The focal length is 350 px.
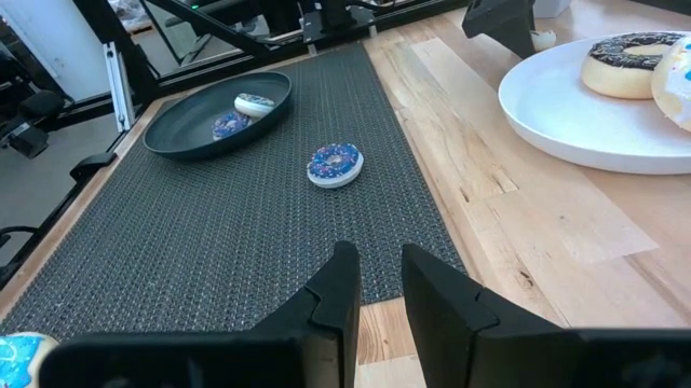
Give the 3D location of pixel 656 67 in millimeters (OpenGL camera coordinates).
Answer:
(222, 94, -251)

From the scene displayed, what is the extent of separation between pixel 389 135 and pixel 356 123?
4.9 centimetres

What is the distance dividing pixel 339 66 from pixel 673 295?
453mm

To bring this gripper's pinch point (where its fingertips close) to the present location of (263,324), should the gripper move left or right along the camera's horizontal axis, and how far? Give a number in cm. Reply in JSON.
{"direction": "left", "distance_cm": 2.5}

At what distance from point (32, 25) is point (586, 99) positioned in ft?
13.25

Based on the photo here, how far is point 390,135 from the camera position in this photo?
34.2cm

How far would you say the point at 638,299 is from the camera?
17.3 centimetres

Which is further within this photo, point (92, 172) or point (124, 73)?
point (124, 73)

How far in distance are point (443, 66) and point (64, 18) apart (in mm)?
3768

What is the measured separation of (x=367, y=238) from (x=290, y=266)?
0.06 metres

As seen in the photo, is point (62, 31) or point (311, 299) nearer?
point (311, 299)

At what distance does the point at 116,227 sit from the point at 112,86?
1.046 ft

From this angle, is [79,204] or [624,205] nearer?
[624,205]

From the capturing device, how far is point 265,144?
1.284 ft

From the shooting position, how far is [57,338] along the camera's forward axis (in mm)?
249

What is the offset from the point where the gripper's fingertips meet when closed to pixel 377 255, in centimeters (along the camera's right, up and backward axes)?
(1.0, -2.0, -12.5)

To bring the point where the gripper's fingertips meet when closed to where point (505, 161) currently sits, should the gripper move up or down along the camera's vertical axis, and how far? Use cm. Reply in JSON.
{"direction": "up", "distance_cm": 4.7}

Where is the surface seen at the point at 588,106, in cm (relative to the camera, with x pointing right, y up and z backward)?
(20.2, 7.7, -29.3)

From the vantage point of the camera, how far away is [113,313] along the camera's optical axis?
0.26 metres

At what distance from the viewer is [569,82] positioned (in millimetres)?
326

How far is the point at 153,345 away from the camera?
1.43 inches

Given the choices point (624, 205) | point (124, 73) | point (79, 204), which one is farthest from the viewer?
point (124, 73)

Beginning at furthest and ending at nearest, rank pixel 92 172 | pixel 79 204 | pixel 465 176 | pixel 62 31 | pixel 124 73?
pixel 62 31, pixel 124 73, pixel 92 172, pixel 79 204, pixel 465 176

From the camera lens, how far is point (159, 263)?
284 millimetres

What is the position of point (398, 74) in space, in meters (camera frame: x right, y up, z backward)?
(0.065, 0.154, -0.442)

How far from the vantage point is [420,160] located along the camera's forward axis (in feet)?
0.99

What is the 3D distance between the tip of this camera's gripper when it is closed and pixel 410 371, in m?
0.10
